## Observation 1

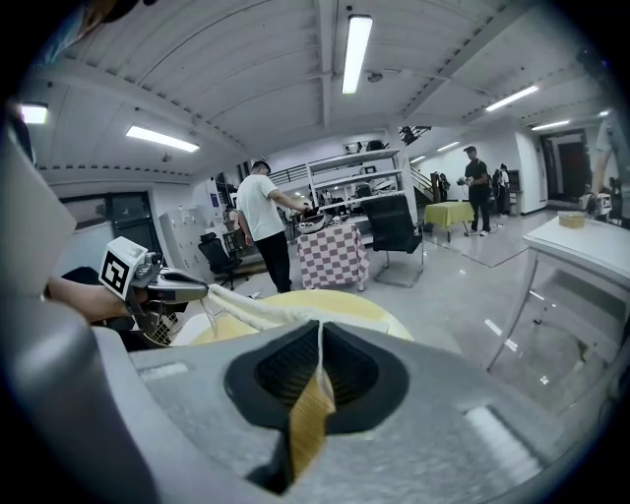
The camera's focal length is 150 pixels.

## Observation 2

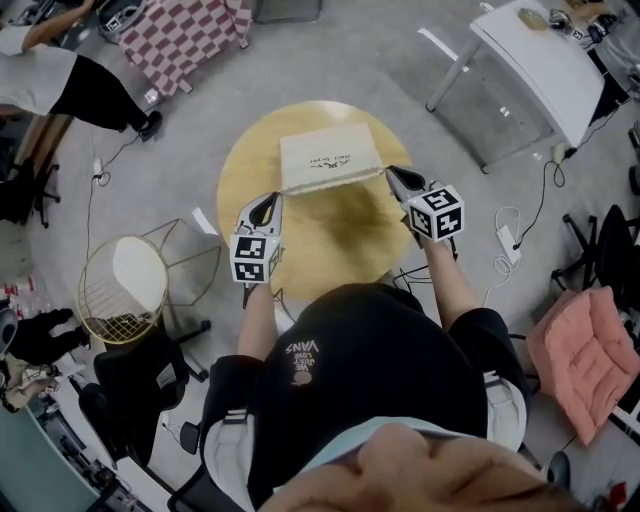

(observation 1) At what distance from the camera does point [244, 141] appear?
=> Its depth is about 2.75 m.
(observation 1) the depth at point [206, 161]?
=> Looks like 2.84 m.
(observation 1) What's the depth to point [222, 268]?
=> Maybe 2.64 m.
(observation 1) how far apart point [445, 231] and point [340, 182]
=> It comes to 2.61 m.
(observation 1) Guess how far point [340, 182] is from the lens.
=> Point [340, 182] sits about 2.75 m away.
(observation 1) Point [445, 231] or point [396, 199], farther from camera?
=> That's point [445, 231].
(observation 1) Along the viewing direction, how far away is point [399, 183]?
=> 2.97 m, roughly.
